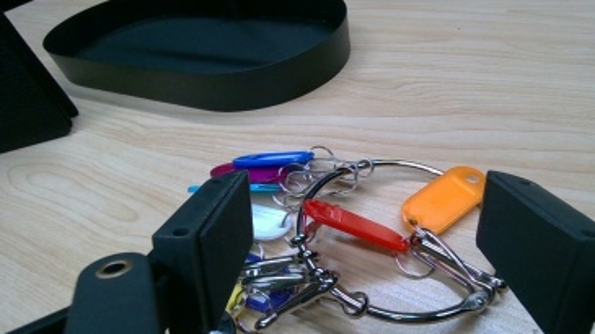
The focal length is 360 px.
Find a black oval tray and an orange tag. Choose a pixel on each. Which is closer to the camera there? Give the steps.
Black oval tray: pixel (230, 48), depth ≈ 32.0 cm
Orange tag: pixel (445, 199), depth ≈ 16.0 cm
Compare the depths: 16.0 < 32.0
Closer to the camera: orange tag
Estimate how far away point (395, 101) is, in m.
0.233
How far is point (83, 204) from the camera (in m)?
0.201
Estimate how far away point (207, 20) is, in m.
0.374
